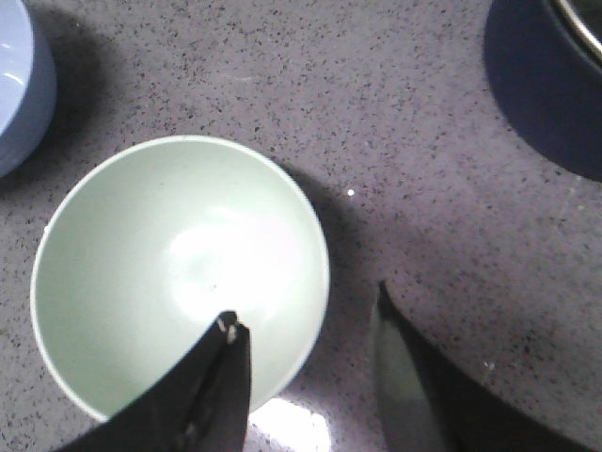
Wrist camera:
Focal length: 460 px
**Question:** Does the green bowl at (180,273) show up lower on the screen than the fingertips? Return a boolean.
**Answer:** false

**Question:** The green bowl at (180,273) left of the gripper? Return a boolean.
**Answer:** true

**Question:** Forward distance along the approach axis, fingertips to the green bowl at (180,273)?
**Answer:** around 127mm

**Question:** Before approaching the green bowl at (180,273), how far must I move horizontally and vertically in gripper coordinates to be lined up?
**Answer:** 67mm to the left and 47mm down

